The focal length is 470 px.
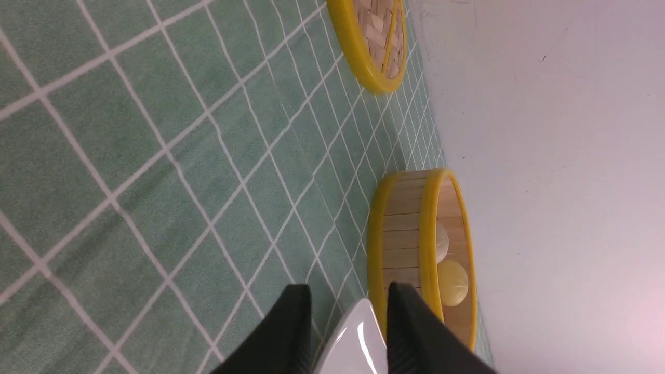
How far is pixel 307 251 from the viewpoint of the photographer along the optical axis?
1.117 feet

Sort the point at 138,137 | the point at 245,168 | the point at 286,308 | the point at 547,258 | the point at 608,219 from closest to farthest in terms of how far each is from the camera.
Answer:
1. the point at 286,308
2. the point at 138,137
3. the point at 245,168
4. the point at 608,219
5. the point at 547,258

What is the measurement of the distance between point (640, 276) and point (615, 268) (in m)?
0.046

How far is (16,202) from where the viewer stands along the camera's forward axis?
6.18 inches

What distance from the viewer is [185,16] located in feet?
0.795

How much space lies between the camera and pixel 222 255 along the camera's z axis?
25.2cm

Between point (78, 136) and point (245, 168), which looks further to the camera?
point (245, 168)

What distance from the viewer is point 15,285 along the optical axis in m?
0.154

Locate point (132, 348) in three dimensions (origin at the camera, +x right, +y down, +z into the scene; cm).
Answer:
(-8.3, 6.4, 19.4)

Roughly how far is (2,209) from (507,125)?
78.6 centimetres

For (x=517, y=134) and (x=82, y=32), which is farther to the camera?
(x=517, y=134)

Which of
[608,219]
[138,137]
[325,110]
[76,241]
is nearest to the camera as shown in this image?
[76,241]

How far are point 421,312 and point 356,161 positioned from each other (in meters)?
0.353

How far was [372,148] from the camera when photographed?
495 millimetres

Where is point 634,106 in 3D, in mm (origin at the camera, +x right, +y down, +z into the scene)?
(467, -136, 737)

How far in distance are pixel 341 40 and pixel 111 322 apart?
1.070ft

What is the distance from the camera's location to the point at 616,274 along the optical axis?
36.00 inches

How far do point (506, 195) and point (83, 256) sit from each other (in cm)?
82.9

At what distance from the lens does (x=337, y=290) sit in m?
0.381

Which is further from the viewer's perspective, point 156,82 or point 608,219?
point 608,219

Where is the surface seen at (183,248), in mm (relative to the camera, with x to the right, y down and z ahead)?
(-73, 27, 227)

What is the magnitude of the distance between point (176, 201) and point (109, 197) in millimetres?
38

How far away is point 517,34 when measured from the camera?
727mm
